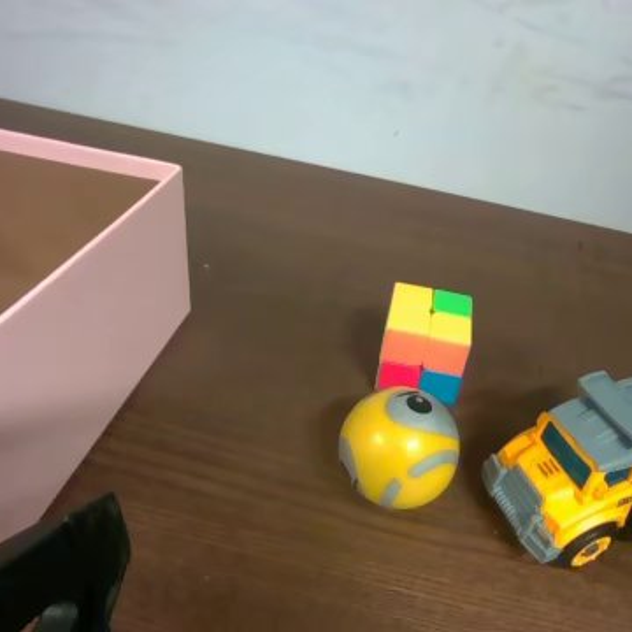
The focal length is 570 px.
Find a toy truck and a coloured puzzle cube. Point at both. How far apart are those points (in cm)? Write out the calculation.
Toy truck: at (585, 480), depth: about 25.0 cm
Coloured puzzle cube: at (425, 350), depth: about 32.4 cm
Offset across the image: about 8.5 cm
Depth offset = 32.4 - 25.0 = 7.4 cm
Total distance = sqrt(offset across the image^2 + depth offset^2) = sqrt(8.5^2 + 7.4^2) = 11.3 cm
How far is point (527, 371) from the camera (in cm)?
38.5
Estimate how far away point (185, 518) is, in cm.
26.0
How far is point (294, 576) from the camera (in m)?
0.246
